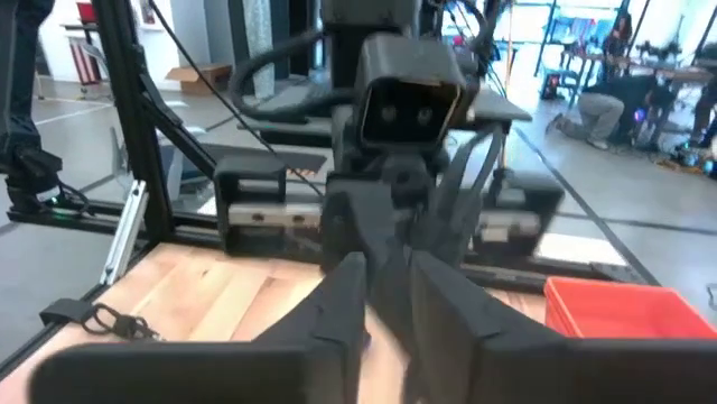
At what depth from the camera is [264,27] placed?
4616 millimetres

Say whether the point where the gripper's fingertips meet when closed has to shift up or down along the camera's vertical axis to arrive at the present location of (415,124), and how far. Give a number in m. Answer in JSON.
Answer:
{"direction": "up", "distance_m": 0.060}

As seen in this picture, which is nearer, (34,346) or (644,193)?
(34,346)

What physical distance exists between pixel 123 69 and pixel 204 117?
387.6 cm

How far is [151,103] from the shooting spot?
0.48 m

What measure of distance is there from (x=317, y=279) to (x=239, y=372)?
501 millimetres

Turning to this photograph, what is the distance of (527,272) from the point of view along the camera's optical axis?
547mm

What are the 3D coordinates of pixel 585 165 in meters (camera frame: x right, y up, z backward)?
(2.284, 0.386, -3.576)

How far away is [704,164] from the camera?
3488mm

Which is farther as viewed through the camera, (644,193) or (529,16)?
(529,16)

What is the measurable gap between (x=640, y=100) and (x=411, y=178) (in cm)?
499.4

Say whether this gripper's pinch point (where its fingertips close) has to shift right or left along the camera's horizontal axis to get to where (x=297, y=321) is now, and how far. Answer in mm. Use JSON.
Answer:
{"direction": "left", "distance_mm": 21}

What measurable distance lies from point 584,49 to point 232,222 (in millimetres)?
5472

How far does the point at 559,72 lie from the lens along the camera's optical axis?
469.4 cm

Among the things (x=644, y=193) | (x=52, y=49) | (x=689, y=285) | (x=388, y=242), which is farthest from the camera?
(x=52, y=49)

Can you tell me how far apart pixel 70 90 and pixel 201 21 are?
73.15 inches

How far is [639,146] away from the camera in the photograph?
4069 mm

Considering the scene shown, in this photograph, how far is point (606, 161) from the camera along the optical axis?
3688 mm

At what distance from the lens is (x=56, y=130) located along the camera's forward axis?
3395mm

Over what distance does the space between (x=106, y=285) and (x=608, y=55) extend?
5283 millimetres

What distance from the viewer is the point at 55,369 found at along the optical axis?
1.37 inches

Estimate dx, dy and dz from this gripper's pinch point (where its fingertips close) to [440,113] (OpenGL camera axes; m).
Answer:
(0.032, 0.064, -0.072)

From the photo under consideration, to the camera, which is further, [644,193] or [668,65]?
[668,65]

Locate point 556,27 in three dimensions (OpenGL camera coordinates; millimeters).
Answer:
(2514, 2210, -4499)

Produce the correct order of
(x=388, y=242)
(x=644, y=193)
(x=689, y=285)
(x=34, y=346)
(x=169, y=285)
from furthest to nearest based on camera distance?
(x=644, y=193)
(x=689, y=285)
(x=169, y=285)
(x=34, y=346)
(x=388, y=242)

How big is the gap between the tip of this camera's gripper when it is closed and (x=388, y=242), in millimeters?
47

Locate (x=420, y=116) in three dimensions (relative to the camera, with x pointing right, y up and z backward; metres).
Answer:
(0.033, 0.044, -0.182)
